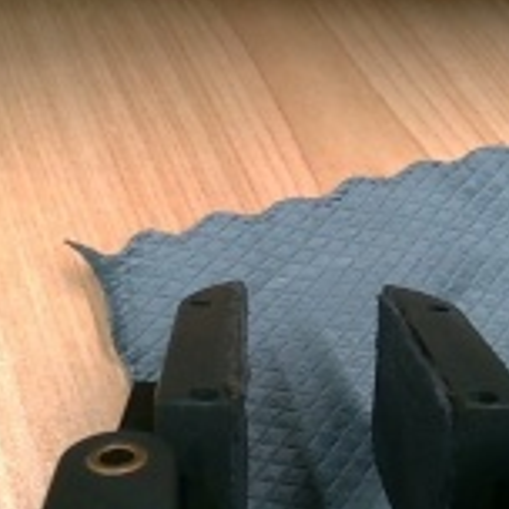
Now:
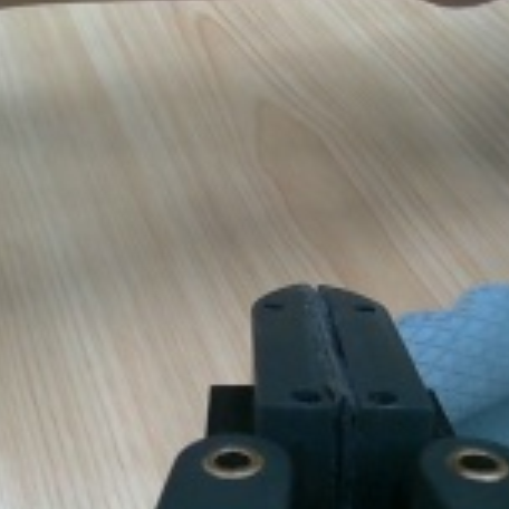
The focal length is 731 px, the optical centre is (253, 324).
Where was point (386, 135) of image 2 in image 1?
out of view
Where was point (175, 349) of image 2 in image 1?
[18, 112]
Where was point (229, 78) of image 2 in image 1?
out of view
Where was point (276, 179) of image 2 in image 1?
out of view
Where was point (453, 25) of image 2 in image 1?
out of view
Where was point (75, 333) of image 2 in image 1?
out of view
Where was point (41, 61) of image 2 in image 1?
out of view
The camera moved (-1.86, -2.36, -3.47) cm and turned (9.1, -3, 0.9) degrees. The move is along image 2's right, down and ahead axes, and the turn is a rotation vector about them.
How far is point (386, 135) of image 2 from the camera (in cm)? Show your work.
In image 1: out of view, so can't triangulate
Depth ≈ 23.4 cm
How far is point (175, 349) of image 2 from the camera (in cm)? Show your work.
In image 1: (18, 112)
Lens distortion: small
Corrected for the turn = (18, 112) rotated by (-9.1, 3, -0.9) degrees = (64, 239)
Parallax in x = 64 − 175 = -111 px
Pixels from centre = 64 − 253 = -189 px
Depth = (focal length × move right − pixels from centre × move ahead) / parallax = (731 × (-1.86) − (-189) × (-3.47)) / (-111) = (-1359.66 − 655.83) / (-111) = -2015.49 / (-111) = 18.2 cm
